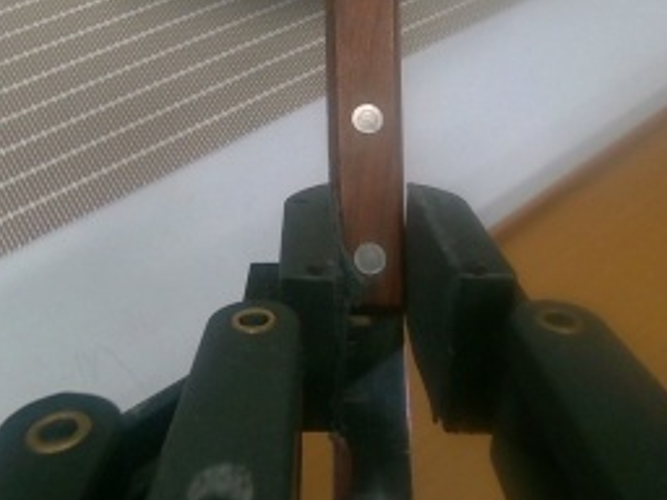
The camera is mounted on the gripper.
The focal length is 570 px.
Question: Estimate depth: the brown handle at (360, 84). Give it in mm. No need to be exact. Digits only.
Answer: 101

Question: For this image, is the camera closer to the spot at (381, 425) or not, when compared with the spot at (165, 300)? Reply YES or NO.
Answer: YES

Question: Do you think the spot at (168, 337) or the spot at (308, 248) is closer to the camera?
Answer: spot at (308, 248)

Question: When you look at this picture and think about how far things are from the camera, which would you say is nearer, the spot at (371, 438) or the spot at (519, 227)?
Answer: spot at (371, 438)

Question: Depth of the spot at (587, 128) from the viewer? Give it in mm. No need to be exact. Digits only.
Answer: 239

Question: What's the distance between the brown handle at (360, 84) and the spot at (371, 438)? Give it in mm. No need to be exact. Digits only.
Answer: 61

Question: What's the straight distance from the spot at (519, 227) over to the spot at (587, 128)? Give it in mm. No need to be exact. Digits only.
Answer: 65

